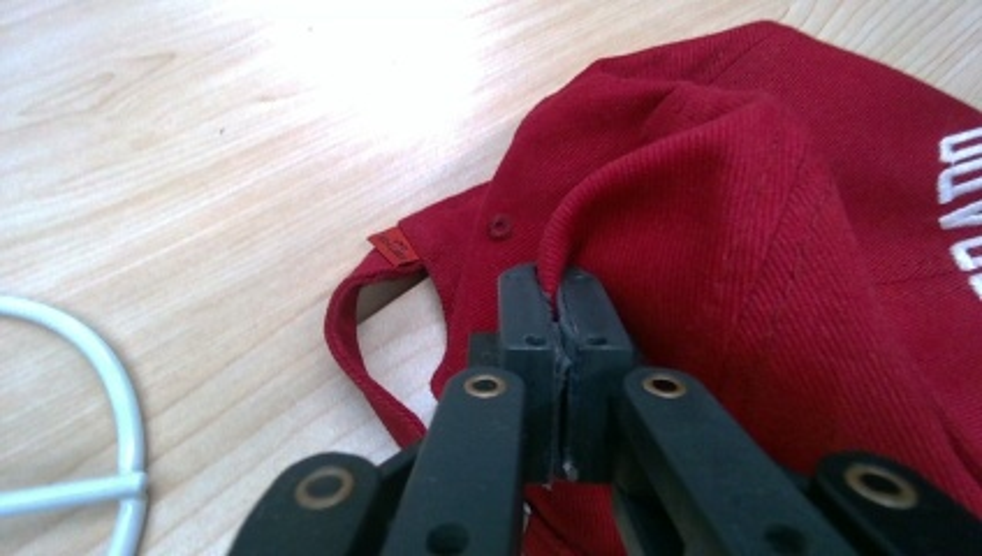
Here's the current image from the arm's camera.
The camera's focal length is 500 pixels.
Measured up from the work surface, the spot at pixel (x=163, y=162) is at 0.000 m.
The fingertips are 0.040 m off the work surface.
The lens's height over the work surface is 0.141 m.
